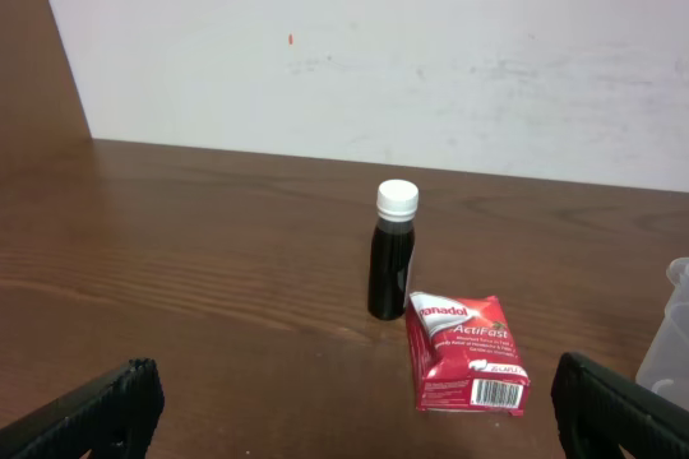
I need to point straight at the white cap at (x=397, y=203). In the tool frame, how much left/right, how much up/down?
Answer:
3.6 cm to the right; 4.1 cm down
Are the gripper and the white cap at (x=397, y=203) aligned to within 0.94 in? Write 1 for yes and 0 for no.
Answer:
0
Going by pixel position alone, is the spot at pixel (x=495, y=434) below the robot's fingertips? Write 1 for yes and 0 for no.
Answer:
1
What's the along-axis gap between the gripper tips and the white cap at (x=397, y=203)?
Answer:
~20.4 cm
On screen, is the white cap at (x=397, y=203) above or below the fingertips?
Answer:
above
